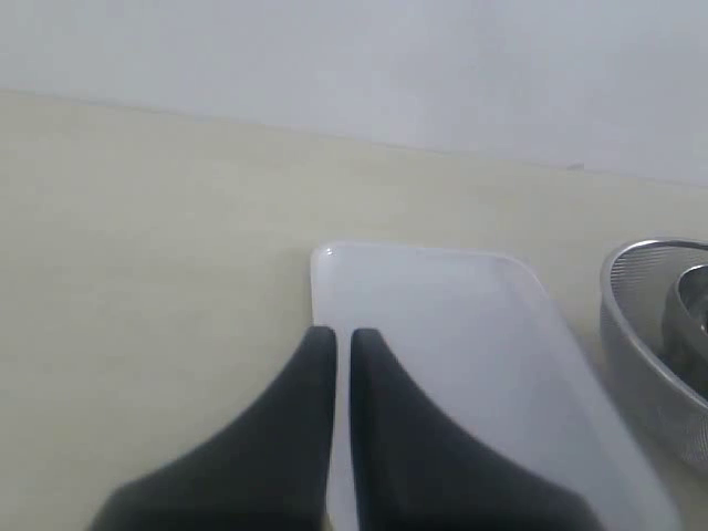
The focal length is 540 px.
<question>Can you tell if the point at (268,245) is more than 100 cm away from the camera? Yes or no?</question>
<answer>no</answer>
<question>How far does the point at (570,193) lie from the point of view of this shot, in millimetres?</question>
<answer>About 643 mm.</answer>
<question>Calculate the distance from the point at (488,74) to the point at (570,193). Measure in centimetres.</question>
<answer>That's roughly 16.8 cm.</answer>
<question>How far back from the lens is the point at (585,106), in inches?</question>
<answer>Depth: 25.8 in.</answer>
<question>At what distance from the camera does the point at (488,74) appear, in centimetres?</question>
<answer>Its depth is about 63.3 cm.</answer>
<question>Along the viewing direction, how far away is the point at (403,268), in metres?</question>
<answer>About 0.461 m from the camera.</answer>
